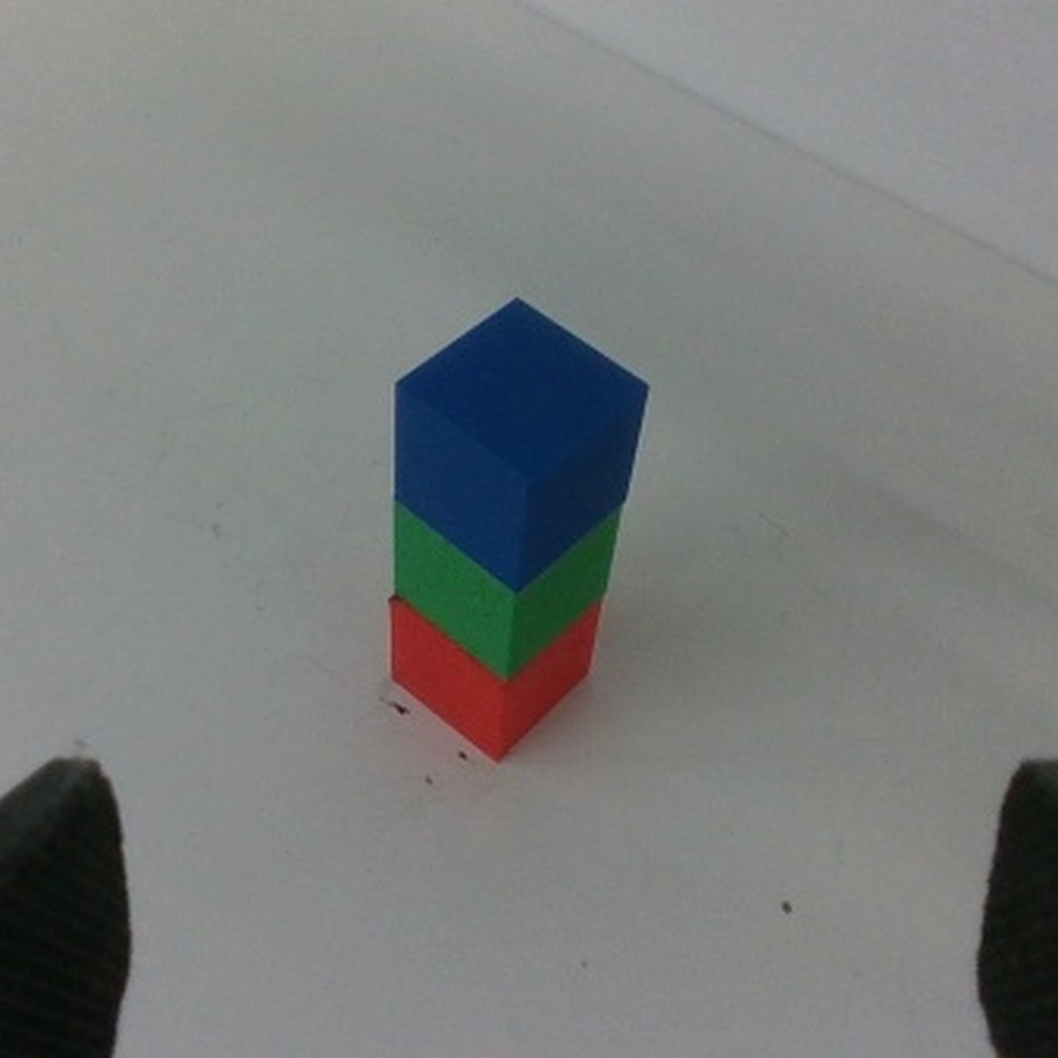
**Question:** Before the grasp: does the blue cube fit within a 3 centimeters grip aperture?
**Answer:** No

